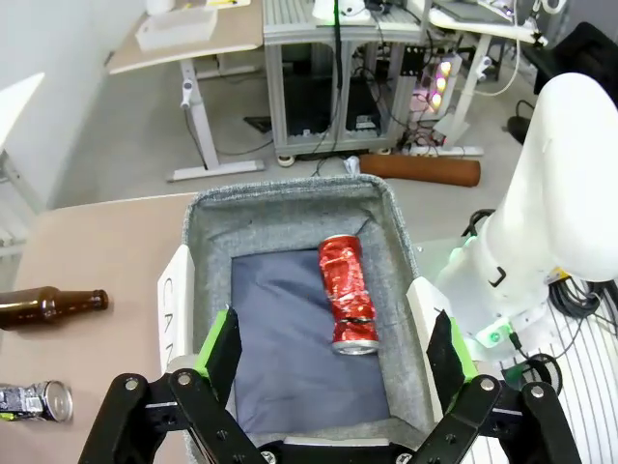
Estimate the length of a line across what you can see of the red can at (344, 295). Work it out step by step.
Real span ≈ 4.3 cm
Endpoints: (328, 298), (368, 291)
Span in the image = √((368 - 328)² + (298 - 291)²) = 41 px
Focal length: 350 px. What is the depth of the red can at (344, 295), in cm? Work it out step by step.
Depth = focal length × real span / span in the image = 350 × 4.3 / 41 = 36.7 cm
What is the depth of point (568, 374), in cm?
47.0
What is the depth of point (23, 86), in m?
0.738
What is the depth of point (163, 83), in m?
2.226
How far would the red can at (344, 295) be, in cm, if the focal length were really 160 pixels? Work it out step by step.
Depth = focal length × real span / span in the image = 160 × 4.3 / 41 = 16.8 cm
